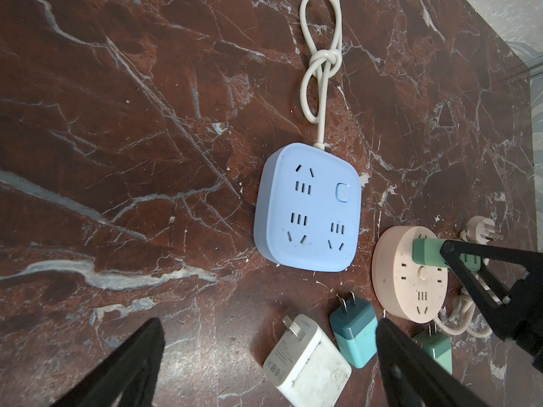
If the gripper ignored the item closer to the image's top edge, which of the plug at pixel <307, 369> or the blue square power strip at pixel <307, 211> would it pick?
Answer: The plug.
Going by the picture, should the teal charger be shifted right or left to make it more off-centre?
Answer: Right.
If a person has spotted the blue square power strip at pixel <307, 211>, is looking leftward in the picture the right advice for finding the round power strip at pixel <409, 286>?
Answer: No.
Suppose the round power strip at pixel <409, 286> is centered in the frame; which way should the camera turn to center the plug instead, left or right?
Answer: Left.
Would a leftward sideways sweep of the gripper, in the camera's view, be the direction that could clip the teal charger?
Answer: No.
